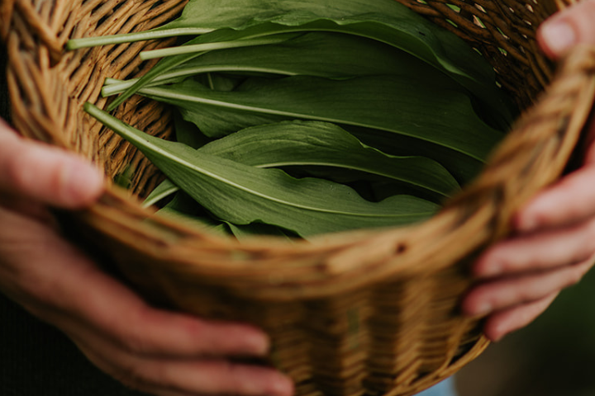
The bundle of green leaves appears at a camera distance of 55.0 cm.
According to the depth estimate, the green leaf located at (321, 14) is 55.2 cm from the camera.
